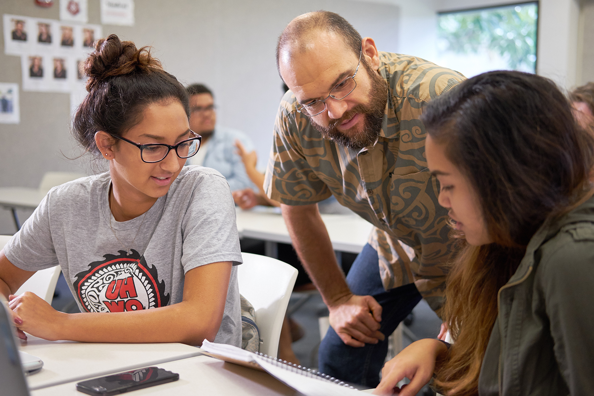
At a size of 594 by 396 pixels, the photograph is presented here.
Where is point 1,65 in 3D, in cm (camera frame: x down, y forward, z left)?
(-108, 417, 242)

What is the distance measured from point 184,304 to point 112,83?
1.80ft

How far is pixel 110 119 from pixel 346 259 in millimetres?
1848

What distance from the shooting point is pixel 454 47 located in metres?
6.35

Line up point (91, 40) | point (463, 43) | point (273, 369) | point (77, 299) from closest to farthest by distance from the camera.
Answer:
point (273, 369), point (77, 299), point (91, 40), point (463, 43)

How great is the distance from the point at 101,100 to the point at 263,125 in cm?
428

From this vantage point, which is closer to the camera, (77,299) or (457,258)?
(457,258)

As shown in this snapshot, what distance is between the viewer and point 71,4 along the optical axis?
4.37 m

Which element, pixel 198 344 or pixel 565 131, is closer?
pixel 565 131

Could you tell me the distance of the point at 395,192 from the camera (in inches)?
52.6

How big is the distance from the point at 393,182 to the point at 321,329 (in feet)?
2.50

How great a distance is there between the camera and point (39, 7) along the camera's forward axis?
4246 millimetres

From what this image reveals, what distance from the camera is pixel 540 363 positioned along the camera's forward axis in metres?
0.75

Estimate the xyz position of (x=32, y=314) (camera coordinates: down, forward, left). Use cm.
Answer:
(23, 99, 51)

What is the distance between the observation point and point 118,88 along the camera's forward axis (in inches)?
46.9

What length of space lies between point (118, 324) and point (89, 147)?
496 mm

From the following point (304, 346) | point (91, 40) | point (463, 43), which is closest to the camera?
point (304, 346)

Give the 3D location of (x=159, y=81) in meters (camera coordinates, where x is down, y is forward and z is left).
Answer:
(-0.28, 1.22, 0.33)

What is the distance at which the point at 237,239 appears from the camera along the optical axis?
46.6 inches

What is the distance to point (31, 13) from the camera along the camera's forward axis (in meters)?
4.22

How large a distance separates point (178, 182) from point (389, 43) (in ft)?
17.9

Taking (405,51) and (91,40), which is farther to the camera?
(405,51)

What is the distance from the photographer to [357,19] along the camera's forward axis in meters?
5.98
